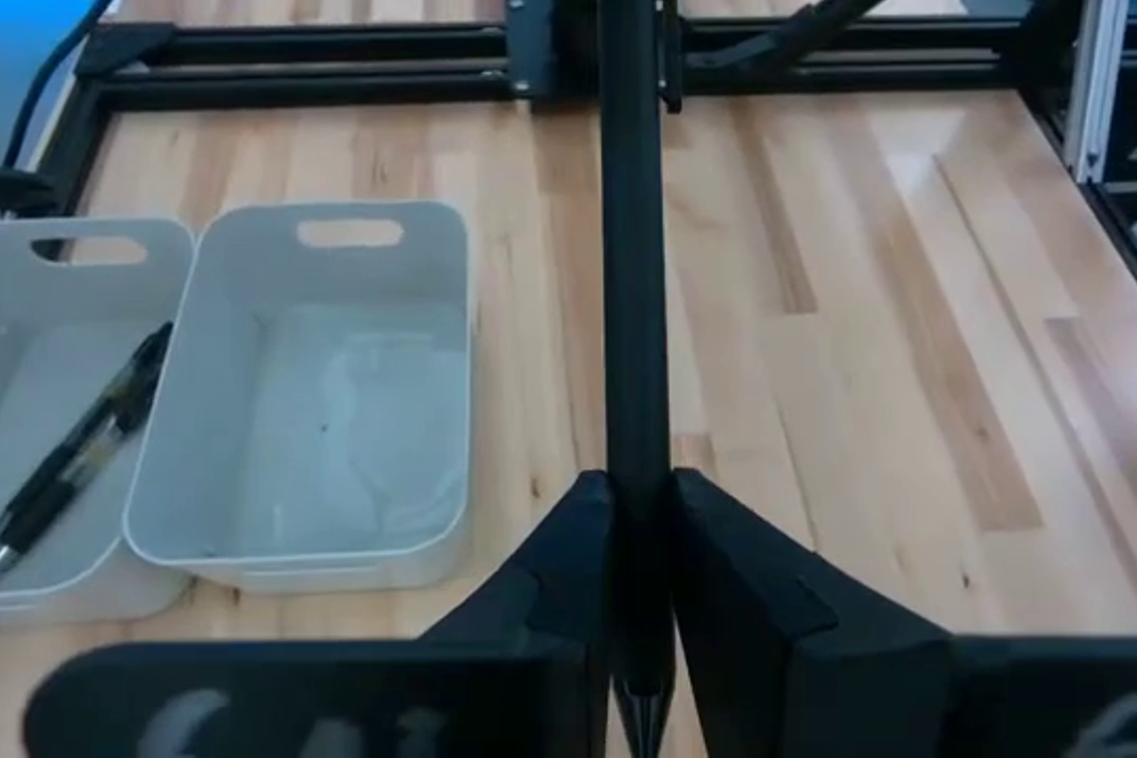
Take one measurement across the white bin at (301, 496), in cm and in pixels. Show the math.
True size ≈ 15.5 cm
Opposite edges: (160, 393), (469, 399)
Apparent size = √((469 − 160)² + (399 − 393)²) = 309 px
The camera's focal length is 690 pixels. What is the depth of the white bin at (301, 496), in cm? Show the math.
Distance = focal length × true size / apparent size = 690 × 15.5 / 309 = 34.6 cm
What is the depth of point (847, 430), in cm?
40.0
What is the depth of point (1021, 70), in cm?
55.6
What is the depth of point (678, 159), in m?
0.508
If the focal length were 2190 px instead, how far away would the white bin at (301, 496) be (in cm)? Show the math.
Distance = focal length × true size / apparent size = 2190 × 15.5 / 309 = 109.9 cm
